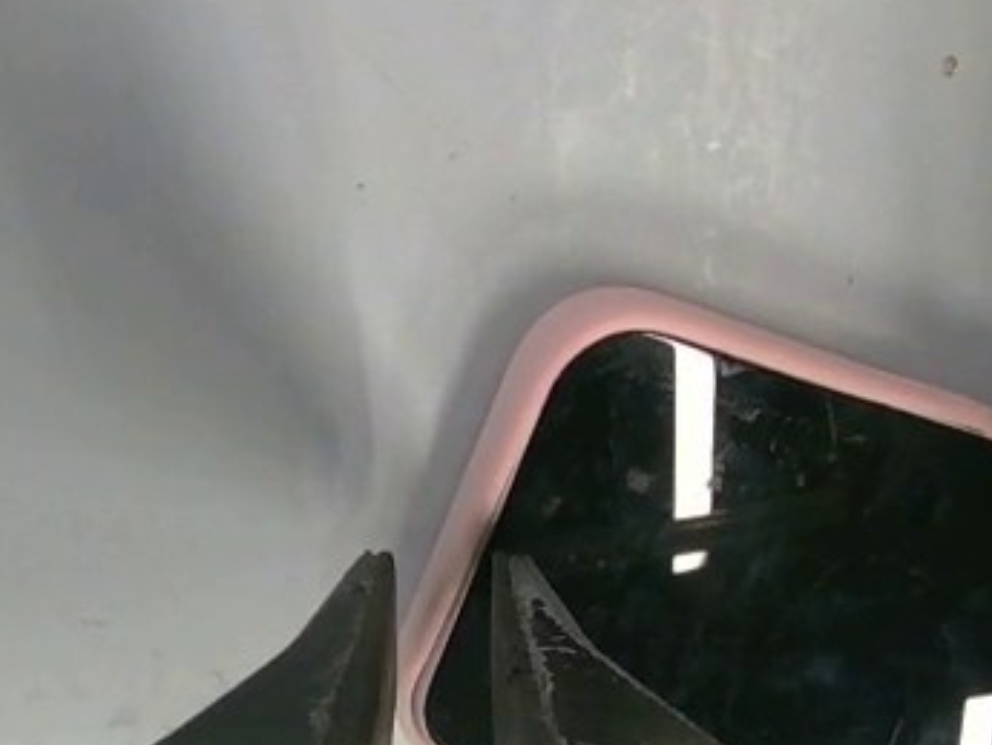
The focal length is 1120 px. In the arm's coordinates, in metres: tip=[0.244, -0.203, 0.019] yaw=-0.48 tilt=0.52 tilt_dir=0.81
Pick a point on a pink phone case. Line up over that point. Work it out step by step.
Pink phone case: pixel (507, 418)
Spot straight below the gripper: (431, 576)
Offset right in the image ~ 0.010 m
Offset up in the image ~ 0.022 m
Image right, in the arm's axes = (cos(yaw), sin(yaw)) = (cos(-0.48), sin(-0.48)) = (0.887, -0.462)
Image up, in the arm's axes = (-sin(yaw), cos(yaw)) = (0.462, 0.887)
Move = offset right * image right + offset up * image up = 0.010 * (0.887, -0.462) + 0.022 * (0.462, 0.887) = (0.019, 0.015) m
New position = tip + move = (0.244, -0.203) + (0.019, 0.015) = (0.263, -0.188) m
Distance to move = sqrt(0.019**2 + 0.015**2) = 0.024 m
Lined up to begin with (within 0.02 m)? 0.024 >= 0.02, so no
